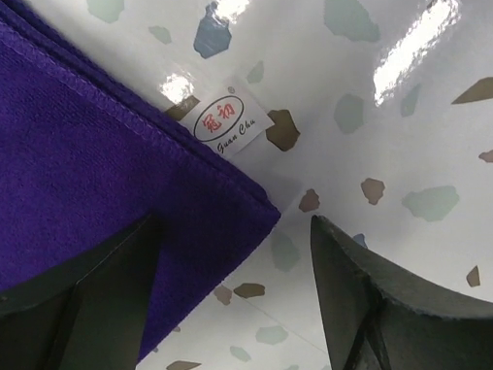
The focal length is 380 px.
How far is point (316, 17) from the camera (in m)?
0.12
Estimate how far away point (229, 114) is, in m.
0.14
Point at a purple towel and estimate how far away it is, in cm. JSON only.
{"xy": [55, 156], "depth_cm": 13.9}
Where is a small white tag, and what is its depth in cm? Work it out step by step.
Location: (227, 119)
Endpoints: (200, 141), (254, 99)
Apparent size = √((254 - 200)² + (141 - 99)²) = 68 px
True size ≈ 2.6 cm
Depth = focal length × true size / apparent size = 380 × 2.6 / 68 = 14.5 cm
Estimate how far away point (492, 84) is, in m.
0.13
